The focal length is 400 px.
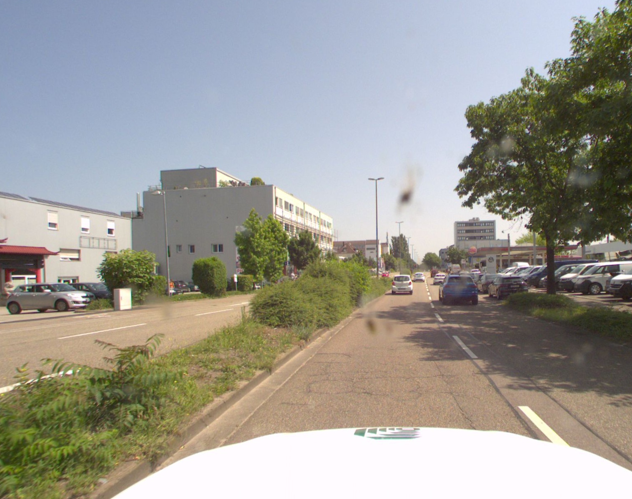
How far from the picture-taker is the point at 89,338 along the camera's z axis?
10774 mm

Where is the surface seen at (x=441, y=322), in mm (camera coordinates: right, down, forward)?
(4294, 2436, 13074)

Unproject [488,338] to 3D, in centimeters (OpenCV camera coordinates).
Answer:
(434, 220, 940)

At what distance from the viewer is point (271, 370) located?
21.5 ft

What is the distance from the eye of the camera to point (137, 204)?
71.5 meters

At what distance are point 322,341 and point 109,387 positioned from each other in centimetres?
638

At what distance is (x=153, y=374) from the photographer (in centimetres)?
396

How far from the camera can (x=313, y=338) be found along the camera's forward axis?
976 centimetres

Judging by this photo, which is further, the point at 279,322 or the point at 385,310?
the point at 385,310

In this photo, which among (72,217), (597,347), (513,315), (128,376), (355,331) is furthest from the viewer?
(72,217)

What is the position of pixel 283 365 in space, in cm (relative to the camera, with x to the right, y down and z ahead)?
(-52, 203, 720)

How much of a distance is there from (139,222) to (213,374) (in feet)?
214

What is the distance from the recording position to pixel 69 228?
1784 inches

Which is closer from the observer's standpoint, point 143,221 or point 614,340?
point 614,340

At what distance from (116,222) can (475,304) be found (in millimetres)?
44577

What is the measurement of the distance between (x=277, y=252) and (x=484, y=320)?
31.5 metres

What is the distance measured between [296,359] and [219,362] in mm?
1845

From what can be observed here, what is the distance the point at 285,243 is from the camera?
143 feet

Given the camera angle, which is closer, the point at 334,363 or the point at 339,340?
the point at 334,363

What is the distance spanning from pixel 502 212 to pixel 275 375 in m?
21.1

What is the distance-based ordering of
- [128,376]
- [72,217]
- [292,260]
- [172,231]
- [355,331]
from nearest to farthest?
[128,376]
[355,331]
[72,217]
[292,260]
[172,231]

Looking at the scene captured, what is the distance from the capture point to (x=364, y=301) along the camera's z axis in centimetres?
1932

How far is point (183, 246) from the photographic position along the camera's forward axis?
63.3 meters
